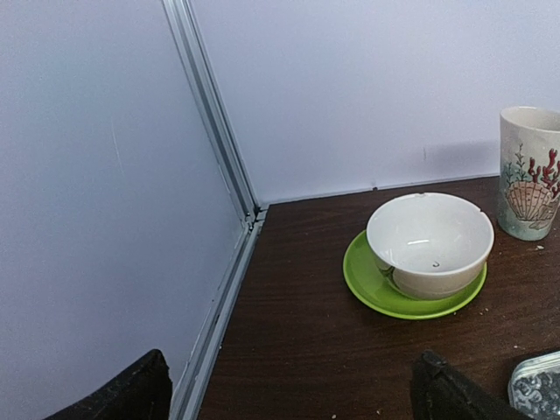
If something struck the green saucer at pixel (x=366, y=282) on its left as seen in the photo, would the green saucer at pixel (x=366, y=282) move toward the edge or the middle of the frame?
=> the edge
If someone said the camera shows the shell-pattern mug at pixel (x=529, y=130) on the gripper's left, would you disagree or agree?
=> disagree
